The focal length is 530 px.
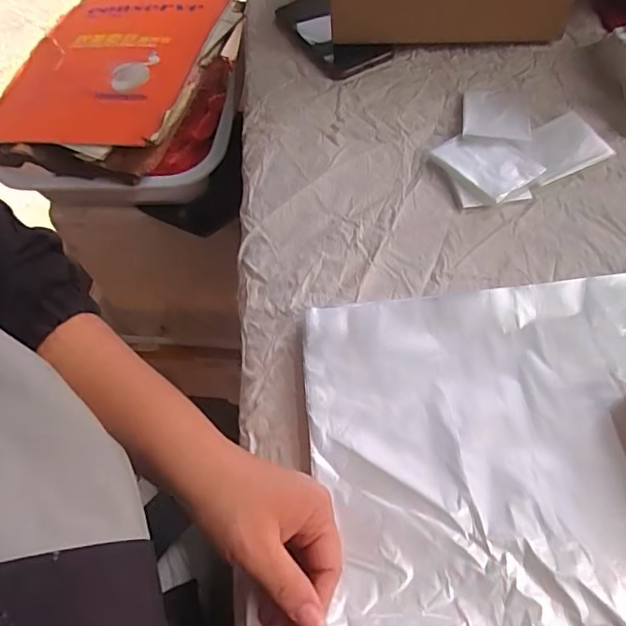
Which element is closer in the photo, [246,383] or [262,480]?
[262,480]

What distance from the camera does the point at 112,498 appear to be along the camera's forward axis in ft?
0.75

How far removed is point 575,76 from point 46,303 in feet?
1.79

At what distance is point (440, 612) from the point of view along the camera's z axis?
11.94 inches

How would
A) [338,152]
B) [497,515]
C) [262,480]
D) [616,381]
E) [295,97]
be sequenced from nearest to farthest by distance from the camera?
[262,480] < [497,515] < [616,381] < [338,152] < [295,97]

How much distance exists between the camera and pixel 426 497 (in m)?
0.33

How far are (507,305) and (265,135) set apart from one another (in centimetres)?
30.4

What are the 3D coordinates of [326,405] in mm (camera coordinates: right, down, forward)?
(10, 63, 366)

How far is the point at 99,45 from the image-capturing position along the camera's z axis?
26.84 inches

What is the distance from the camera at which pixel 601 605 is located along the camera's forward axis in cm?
29.4

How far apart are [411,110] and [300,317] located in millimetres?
259

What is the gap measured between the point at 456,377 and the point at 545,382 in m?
0.06

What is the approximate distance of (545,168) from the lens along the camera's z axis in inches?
18.25

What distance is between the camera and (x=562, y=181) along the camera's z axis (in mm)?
465

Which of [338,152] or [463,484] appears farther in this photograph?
[338,152]

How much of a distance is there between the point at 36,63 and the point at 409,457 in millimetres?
690

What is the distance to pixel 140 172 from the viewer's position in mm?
588

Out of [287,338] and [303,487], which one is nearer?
[303,487]

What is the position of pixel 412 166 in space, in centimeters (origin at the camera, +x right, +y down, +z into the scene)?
(9.4, -13.9, 49.6)

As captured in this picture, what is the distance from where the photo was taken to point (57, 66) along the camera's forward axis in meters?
0.69

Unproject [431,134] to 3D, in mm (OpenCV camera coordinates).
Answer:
(118, -176, 515)

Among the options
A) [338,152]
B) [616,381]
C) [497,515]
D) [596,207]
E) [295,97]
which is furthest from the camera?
[295,97]

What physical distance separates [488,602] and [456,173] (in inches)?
13.18
